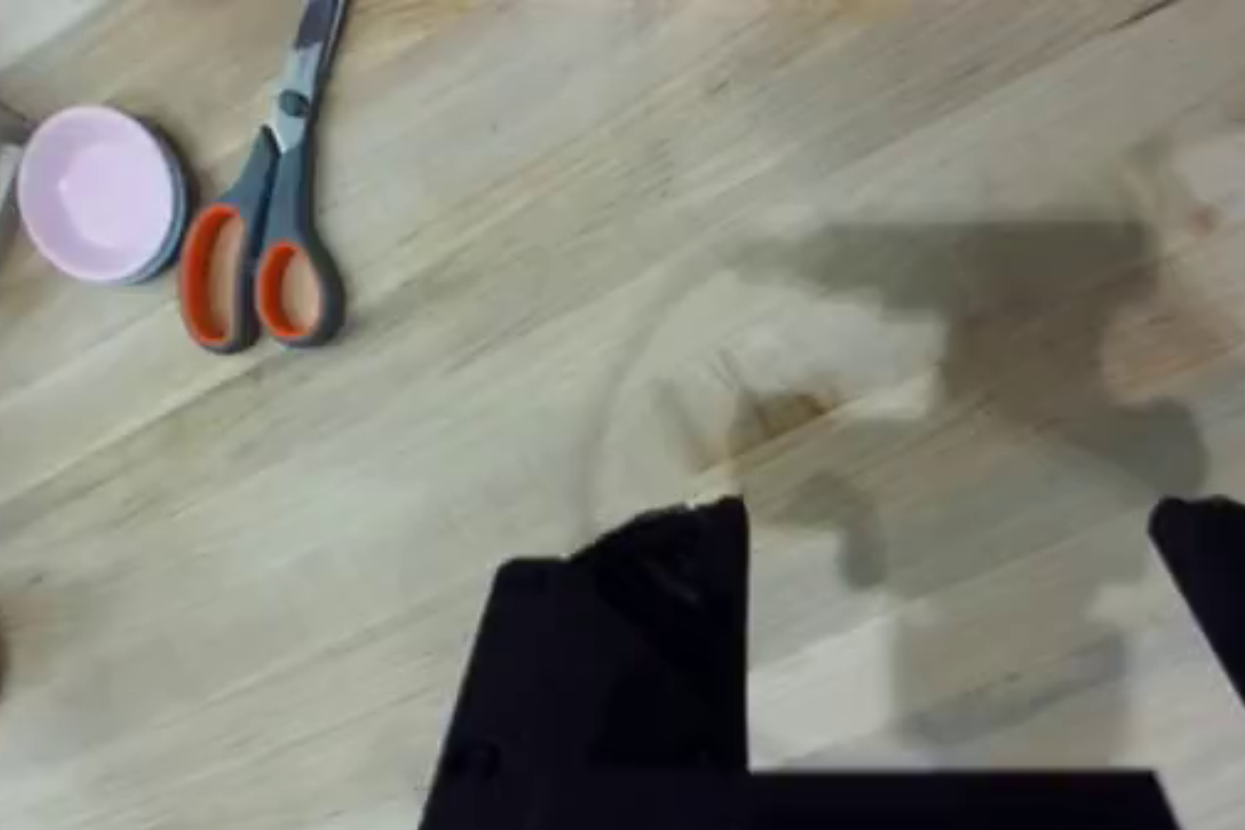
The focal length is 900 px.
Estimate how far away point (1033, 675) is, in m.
0.392
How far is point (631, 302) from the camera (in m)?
0.401
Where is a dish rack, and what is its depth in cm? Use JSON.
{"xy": [3, 151], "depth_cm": 43.1}
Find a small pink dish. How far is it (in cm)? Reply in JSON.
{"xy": [102, 201], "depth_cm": 42.3}
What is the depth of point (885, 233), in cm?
38.1
